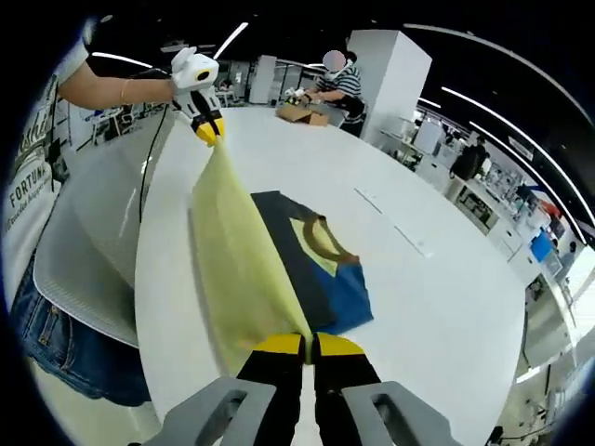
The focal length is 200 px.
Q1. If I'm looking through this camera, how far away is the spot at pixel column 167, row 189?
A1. 39.5 cm

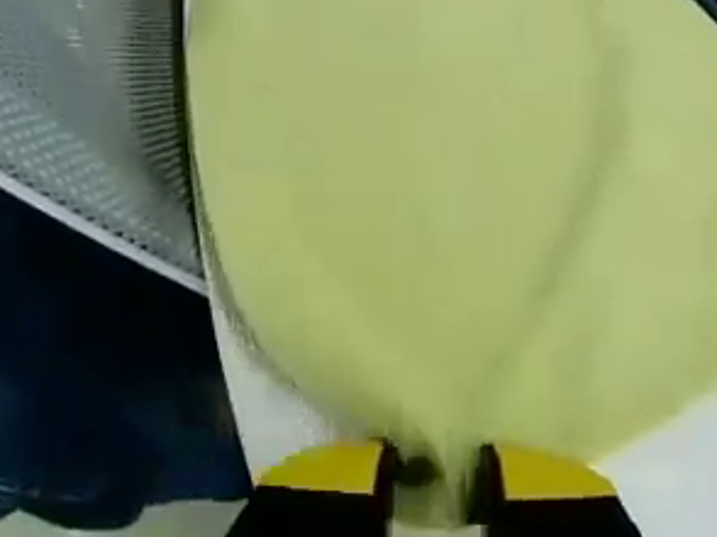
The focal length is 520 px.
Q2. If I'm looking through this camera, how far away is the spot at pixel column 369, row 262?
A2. 15.1 cm

